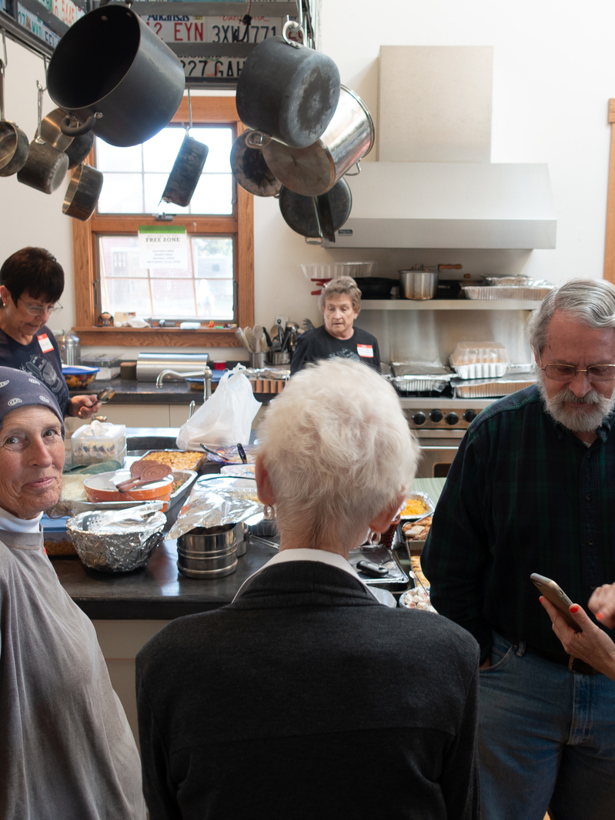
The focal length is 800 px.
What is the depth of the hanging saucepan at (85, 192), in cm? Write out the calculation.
Edge pixels: (90, 166), (76, 218)
True size ≈ 19.2 cm
Apparent size = sqrt((90 - 76)^2 + (218 - 166)^2) = 54 px
Depth = focal length * true size / apparent size = 800 * 19.2 / 54 = 284.4 cm
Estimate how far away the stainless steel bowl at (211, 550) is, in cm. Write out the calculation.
Edge pixels: (176, 550), (246, 550)
True size ≈ 17.8 cm
Apparent size = 246 - 176 = 70 px
Depth = focal length * true size / apparent size = 800 * 17.8 / 70 = 203.4 cm
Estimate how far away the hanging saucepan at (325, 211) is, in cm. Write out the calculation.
Edge pixels: (279, 205), (351, 205)
True size ≈ 22.2 cm
Apparent size = 351 - 279 = 72 px
Depth = focal length * true size / apparent size = 800 * 22.2 / 72 = 246.7 cm
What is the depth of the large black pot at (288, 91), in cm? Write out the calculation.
Edge pixels: (241, 70), (335, 112)
True size ≈ 20.2 cm
Apparent size = sqrt((335 - 241)^2 + (112 - 70)^2) = 103 px
Depth = focal length * true size / apparent size = 800 * 20.2 / 103 = 156.9 cm
